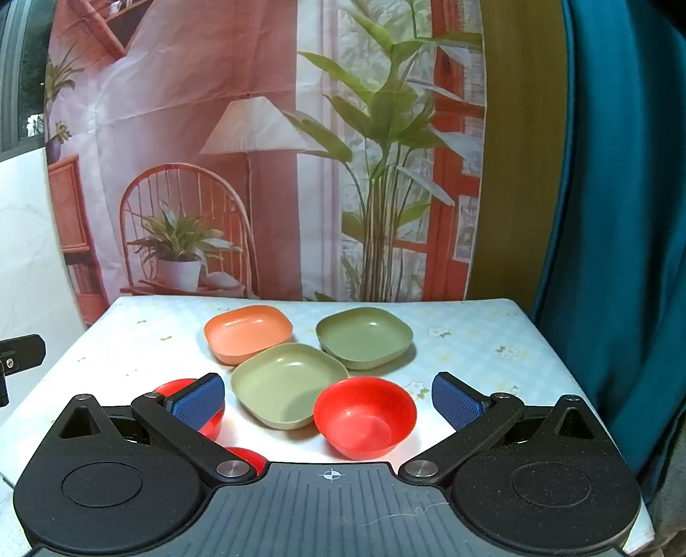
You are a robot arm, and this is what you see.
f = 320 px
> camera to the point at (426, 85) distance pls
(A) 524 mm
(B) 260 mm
A
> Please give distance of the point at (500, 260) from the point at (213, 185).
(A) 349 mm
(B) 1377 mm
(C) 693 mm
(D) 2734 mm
C
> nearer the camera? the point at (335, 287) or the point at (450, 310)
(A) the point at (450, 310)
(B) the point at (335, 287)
A
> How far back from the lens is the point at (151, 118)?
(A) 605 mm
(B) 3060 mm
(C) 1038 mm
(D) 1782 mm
A
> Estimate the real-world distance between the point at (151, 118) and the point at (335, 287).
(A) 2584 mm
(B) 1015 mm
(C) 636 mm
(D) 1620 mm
C
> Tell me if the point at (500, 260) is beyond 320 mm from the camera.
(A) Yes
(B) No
A
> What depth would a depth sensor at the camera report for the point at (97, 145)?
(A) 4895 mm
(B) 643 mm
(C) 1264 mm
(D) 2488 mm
B
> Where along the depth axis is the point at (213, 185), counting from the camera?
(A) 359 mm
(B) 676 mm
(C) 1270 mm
B
